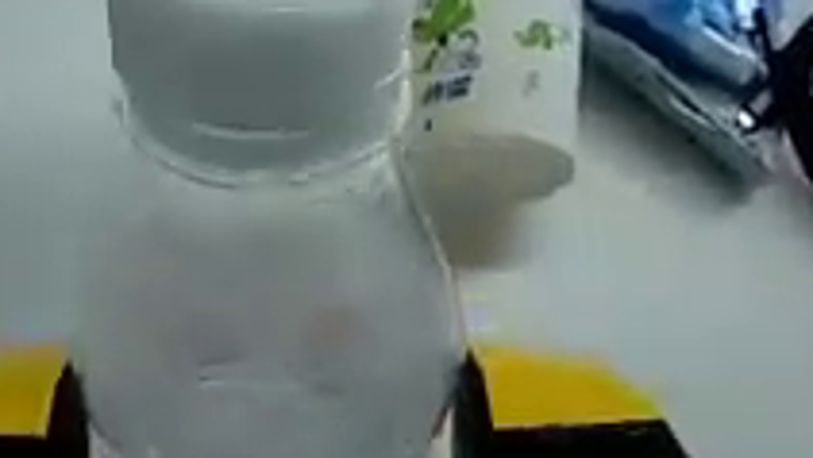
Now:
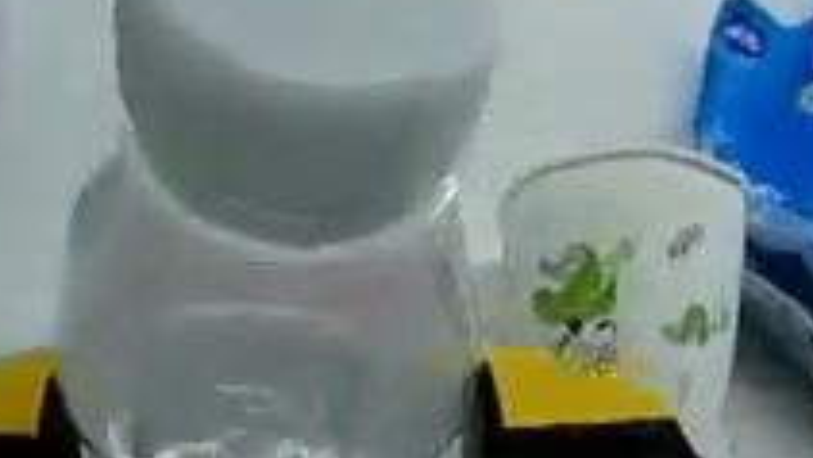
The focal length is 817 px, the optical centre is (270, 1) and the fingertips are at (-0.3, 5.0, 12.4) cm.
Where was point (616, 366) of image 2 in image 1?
[478, 62]
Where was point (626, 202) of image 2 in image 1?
out of view
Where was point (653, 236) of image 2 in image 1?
out of view
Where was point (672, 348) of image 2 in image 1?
[522, 49]
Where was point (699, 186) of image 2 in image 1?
out of view
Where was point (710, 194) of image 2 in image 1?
out of view
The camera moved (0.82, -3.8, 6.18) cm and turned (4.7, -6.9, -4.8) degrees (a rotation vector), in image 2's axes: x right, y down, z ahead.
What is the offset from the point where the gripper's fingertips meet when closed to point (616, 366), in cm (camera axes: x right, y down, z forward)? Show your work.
Match in image 1: (478, 62)
Lens distortion: too large to triangulate
Estimated depth ≈ 15.7 cm
Right of the camera ≈ 7.7 cm
Down from the camera ≈ 8.2 cm
Offset = (right, down, depth) - fingertips = (7.7, 8.2, 15.7) - (-0.3, 5.0, 12.4) = (8.0, 3.2, 3.3) cm
If I closed now, would that point be between the fingertips? no
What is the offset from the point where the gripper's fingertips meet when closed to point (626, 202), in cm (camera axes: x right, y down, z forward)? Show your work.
Match in image 1: out of view, so can't triangulate
Estimated depth ≈ 18.1 cm
Right of the camera ≈ 8.7 cm
Down from the camera ≈ 4.9 cm
Offset = (right, down, depth) - fingertips = (8.7, 4.9, 18.1) - (-0.3, 5.0, 12.4) = (9.0, -0.1, 5.7) cm
If I closed now, would that point be between the fingertips? no
